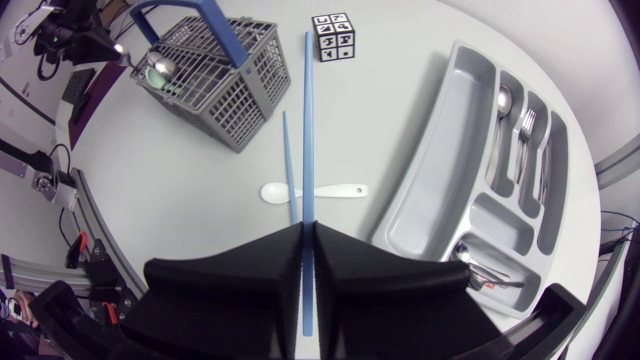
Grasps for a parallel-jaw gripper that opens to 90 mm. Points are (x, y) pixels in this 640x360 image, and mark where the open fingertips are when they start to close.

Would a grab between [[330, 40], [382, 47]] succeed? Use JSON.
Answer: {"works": false, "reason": "finger_hits_object"}

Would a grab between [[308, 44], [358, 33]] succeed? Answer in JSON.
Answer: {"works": true}

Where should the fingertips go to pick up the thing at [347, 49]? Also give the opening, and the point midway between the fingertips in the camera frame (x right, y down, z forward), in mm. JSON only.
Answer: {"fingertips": [[308, 39], [358, 35]], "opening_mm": 86, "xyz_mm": [38, -221, 337]}

